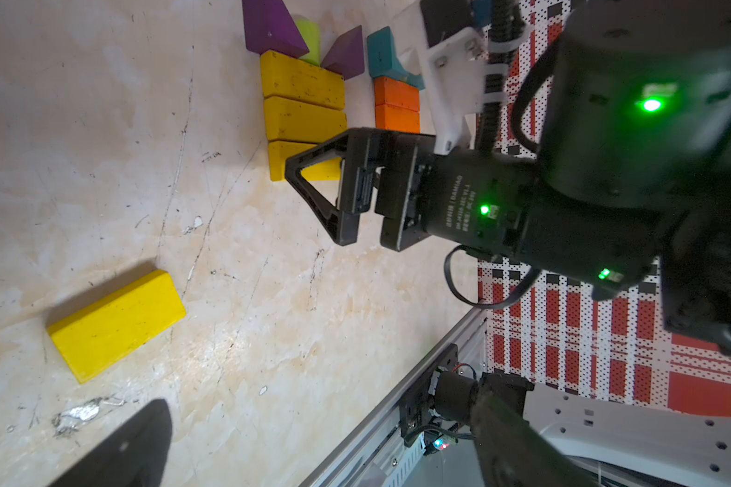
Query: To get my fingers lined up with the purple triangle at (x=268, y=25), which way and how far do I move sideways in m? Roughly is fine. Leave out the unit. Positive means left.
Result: +0.04
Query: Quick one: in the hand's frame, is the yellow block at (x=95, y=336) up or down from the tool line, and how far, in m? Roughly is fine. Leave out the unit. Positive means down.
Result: +0.03
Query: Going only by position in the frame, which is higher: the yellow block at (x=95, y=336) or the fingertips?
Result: The yellow block at (x=95, y=336).
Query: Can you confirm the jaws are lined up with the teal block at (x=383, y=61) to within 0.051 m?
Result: No.
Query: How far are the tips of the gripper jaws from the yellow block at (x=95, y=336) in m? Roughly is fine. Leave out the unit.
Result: 0.14
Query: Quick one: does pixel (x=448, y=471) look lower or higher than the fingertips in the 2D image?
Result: Lower.
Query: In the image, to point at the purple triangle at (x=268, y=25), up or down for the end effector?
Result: up
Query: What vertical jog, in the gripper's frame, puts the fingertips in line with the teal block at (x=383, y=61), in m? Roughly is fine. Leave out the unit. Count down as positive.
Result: -0.10
